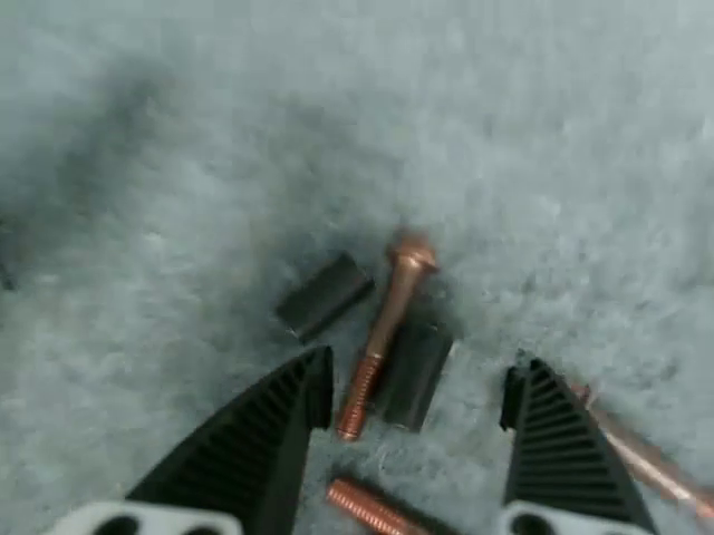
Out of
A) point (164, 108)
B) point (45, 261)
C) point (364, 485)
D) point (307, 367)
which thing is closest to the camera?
point (307, 367)

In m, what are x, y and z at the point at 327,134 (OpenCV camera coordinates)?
(-0.019, -0.059, 0.222)

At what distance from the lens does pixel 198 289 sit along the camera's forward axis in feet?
0.659

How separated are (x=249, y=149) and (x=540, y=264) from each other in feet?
0.437

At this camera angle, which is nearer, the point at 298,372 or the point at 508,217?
the point at 298,372

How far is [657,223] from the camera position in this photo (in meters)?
0.186

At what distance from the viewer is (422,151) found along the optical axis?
0.696ft

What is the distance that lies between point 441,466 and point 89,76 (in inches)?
9.83

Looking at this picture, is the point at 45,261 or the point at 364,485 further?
the point at 45,261

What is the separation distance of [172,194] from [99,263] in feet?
0.136

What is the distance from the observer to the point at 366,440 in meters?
0.170

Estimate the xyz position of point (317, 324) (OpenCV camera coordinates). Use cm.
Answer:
(-1.9, 2.0, 17.9)

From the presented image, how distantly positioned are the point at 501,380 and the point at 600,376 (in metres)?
0.032

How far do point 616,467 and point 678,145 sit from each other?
0.161 meters

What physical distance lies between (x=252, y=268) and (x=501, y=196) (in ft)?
0.338

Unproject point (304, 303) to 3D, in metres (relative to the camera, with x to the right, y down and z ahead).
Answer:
(-0.024, 0.013, 0.180)

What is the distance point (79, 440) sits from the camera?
7.26 inches

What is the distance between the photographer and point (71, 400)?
0.191 meters

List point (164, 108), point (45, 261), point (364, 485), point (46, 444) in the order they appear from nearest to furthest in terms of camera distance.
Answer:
point (364, 485) < point (46, 444) < point (45, 261) < point (164, 108)

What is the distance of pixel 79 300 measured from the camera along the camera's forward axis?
0.207 meters

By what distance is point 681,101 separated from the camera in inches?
8.08

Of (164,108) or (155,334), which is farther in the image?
(164,108)

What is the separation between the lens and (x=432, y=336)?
0.166 m
